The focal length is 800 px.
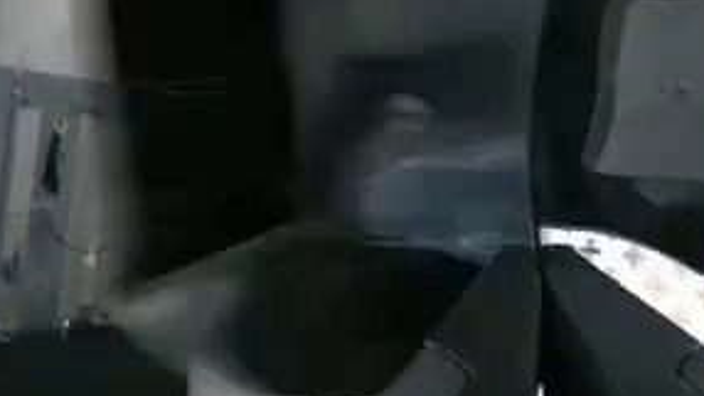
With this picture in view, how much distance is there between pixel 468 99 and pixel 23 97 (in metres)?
2.582

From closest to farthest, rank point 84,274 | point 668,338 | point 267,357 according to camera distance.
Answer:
point 668,338 < point 267,357 < point 84,274

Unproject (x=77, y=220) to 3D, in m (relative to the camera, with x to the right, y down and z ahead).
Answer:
(-0.852, 0.064, 2.676)

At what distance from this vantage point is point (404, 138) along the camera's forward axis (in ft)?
0.453

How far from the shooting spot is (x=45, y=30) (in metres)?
3.512

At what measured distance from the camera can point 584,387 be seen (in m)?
0.077

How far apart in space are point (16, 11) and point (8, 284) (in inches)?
67.23

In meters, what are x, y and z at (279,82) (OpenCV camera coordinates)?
(-0.012, -0.020, 0.142)

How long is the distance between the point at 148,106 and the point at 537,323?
0.081 metres

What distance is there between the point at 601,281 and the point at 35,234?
8.912ft

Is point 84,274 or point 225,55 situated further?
point 84,274

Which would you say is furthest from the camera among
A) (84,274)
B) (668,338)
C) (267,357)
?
(84,274)

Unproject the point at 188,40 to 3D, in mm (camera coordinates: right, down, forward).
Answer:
(-27, -26, 136)

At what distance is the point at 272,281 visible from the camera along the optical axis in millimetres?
138

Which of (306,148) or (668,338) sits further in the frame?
(306,148)

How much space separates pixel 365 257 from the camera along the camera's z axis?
0.450 ft

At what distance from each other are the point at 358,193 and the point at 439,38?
0.031 metres

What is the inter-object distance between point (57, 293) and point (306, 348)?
2.683 metres

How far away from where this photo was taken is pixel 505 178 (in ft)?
0.419

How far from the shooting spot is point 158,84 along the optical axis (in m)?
0.136

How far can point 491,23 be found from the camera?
0.129 metres

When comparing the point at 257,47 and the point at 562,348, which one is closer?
the point at 562,348

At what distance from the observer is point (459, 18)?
0.131 metres
